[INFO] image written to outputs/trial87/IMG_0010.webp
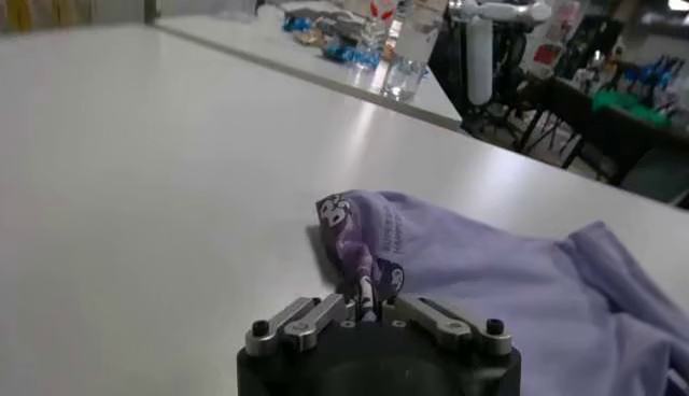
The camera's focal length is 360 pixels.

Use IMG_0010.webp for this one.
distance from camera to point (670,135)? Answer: 1864 mm
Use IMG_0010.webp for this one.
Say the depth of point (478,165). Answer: 491 mm
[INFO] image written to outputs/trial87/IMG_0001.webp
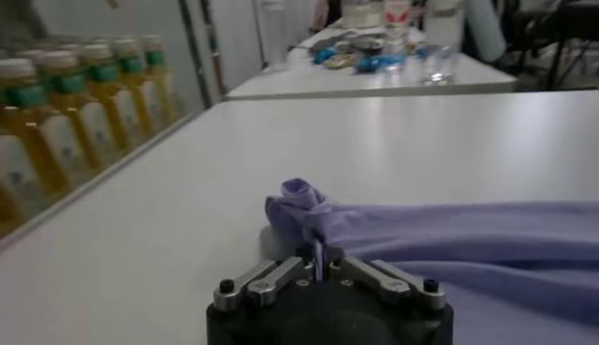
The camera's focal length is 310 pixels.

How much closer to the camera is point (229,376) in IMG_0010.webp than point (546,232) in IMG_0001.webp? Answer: 69 mm
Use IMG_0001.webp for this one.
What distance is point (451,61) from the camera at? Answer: 615 mm
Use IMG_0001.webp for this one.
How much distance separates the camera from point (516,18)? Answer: 2990 mm
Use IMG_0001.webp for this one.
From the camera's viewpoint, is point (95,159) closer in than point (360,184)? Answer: nope
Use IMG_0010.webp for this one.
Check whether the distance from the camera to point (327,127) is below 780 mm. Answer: yep
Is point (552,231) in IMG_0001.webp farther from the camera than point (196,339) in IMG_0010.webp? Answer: yep
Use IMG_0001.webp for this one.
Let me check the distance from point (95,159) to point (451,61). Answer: 682 mm
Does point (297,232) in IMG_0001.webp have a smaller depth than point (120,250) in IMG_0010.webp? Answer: nope
